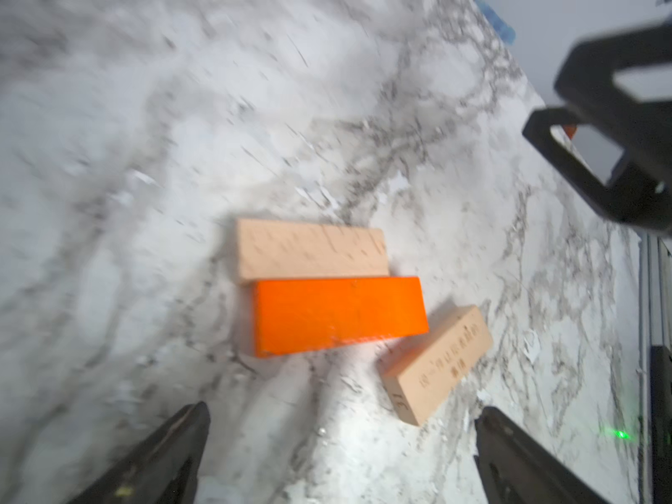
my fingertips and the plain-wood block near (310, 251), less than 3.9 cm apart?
no
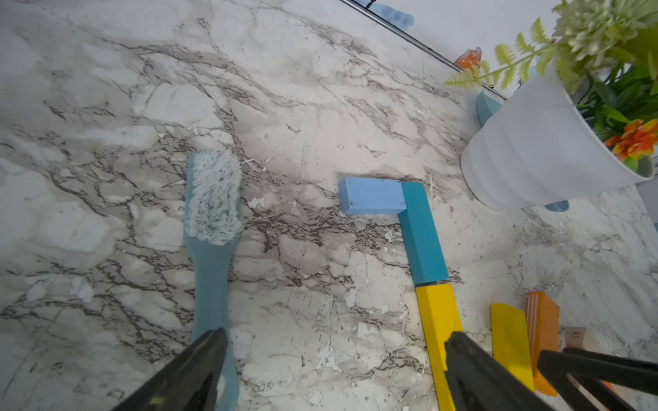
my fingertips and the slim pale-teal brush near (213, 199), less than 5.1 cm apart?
no
